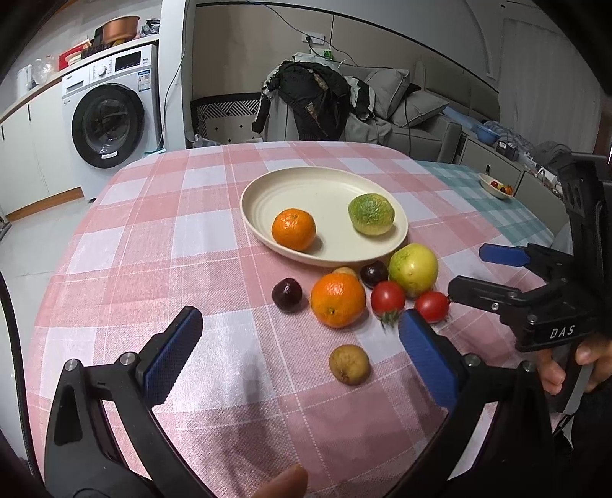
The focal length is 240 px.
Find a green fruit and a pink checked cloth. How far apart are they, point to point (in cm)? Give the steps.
Green fruit: pixel (370, 211), depth ≈ 27.7 cm
Pink checked cloth: pixel (256, 403), depth ≈ 15.1 cm
Offset in the image plane ≈ 20.4 cm
Depth offset = 27.7 - 15.1 = 12.6 cm
Total distance = sqrt(offset in the image plane^2 + depth offset^2) = sqrt(20.4^2 + 12.6^2) = 24.0 cm
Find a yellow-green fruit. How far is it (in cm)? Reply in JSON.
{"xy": [413, 267], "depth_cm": 21.1}
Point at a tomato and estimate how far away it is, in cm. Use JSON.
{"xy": [432, 305], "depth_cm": 18.6}
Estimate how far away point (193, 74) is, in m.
1.584
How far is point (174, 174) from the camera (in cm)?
42.2
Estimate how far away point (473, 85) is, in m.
2.195
